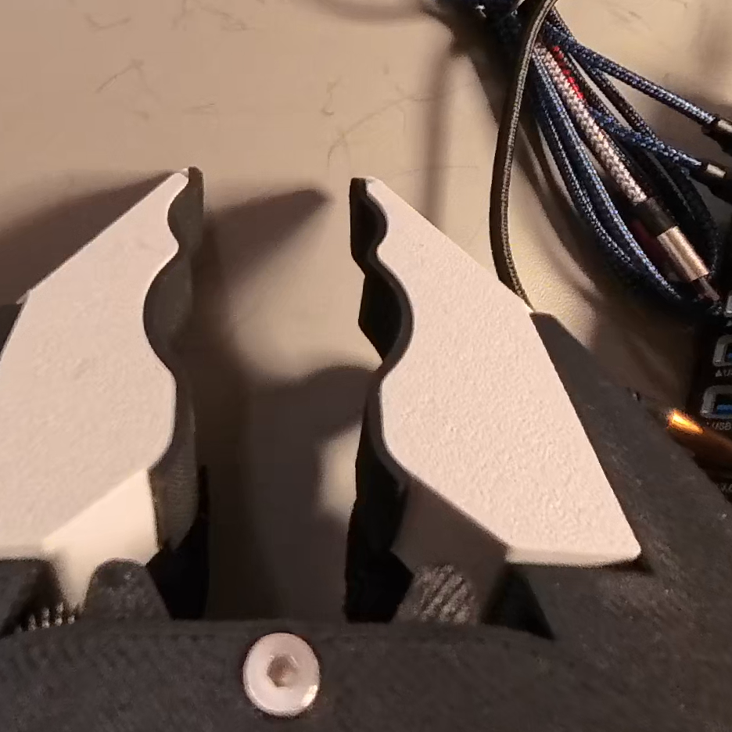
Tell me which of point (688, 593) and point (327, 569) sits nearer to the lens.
point (688, 593)
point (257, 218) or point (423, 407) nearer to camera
point (423, 407)
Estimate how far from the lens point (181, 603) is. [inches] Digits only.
5.5
